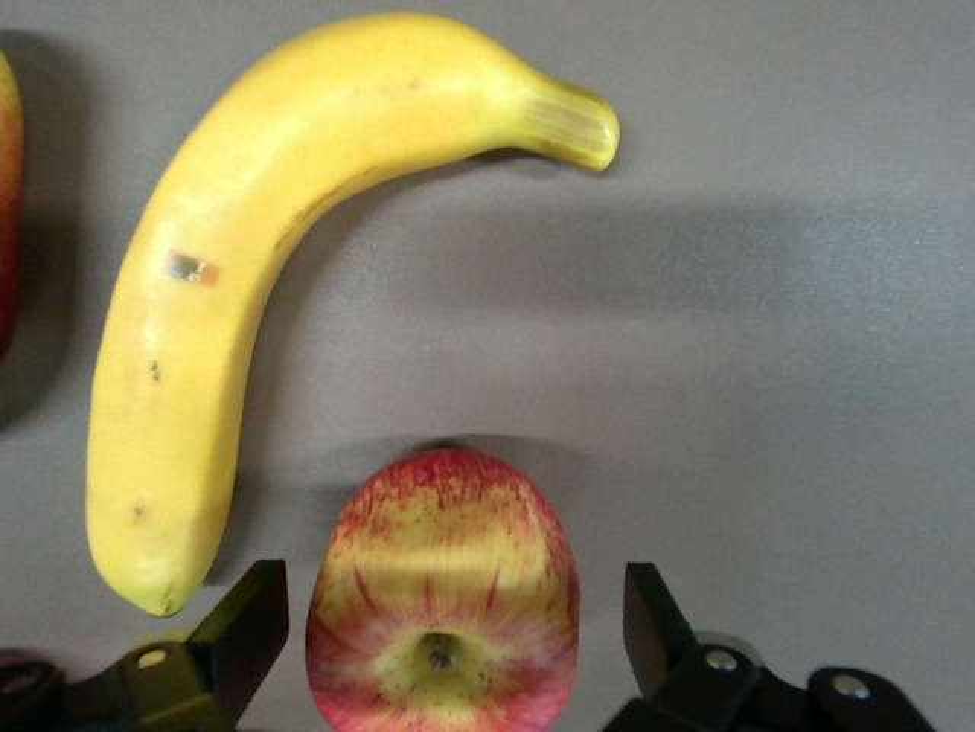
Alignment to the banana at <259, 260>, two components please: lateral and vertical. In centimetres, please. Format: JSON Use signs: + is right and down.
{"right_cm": -4.7, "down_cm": -9.1}
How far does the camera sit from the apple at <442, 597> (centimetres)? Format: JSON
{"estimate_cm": 12.6}
